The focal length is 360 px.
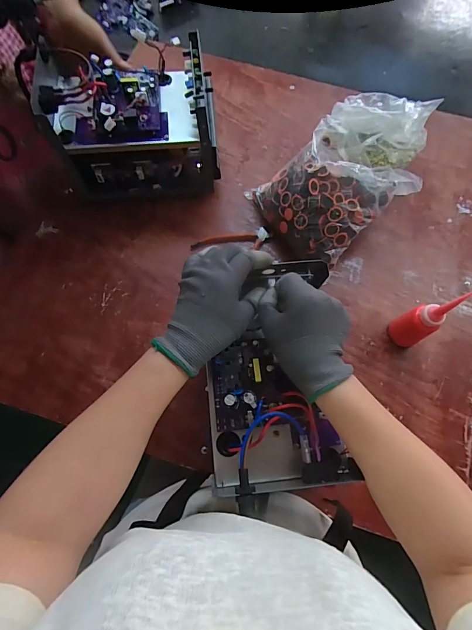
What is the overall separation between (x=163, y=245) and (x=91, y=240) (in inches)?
4.95

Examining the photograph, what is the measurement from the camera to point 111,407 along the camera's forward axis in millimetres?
309

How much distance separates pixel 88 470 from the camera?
0.285 m

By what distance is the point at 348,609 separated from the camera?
19.5 cm

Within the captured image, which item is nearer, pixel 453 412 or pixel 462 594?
pixel 462 594

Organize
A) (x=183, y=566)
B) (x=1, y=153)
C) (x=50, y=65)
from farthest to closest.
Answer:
(x=1, y=153) > (x=50, y=65) > (x=183, y=566)

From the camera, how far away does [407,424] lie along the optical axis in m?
0.524

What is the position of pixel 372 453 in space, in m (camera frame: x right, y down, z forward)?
(0.121, 0.122, 0.316)

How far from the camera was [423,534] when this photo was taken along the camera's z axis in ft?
0.944

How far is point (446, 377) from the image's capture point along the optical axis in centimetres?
55.2

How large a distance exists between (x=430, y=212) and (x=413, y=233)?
58mm

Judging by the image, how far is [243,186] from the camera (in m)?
0.663

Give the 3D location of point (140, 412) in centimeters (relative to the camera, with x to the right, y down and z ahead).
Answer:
(-8.3, 8.5, 31.1)

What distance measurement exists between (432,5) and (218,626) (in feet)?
4.132

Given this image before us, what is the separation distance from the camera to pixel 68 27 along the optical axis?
55.1 cm

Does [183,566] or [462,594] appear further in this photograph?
[462,594]

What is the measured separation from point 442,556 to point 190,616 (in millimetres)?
204

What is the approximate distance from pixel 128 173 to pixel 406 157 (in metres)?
0.481

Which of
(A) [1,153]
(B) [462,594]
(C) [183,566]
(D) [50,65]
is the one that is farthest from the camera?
(A) [1,153]

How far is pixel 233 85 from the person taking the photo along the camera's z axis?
0.744 m

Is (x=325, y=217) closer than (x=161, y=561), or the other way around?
(x=161, y=561)

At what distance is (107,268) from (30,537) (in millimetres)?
421

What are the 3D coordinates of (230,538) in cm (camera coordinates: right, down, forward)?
(-0.4, 15.3, 24.3)
